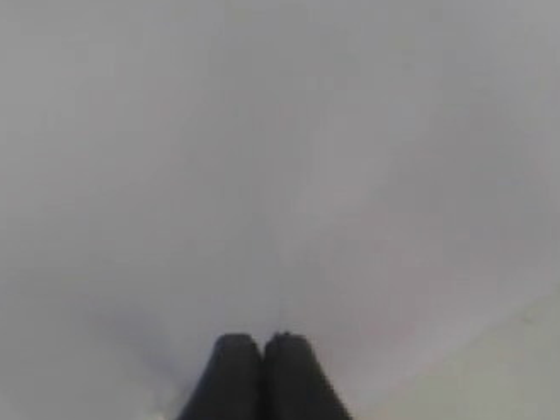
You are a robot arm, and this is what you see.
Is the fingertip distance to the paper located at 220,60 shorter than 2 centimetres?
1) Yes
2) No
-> 2) No
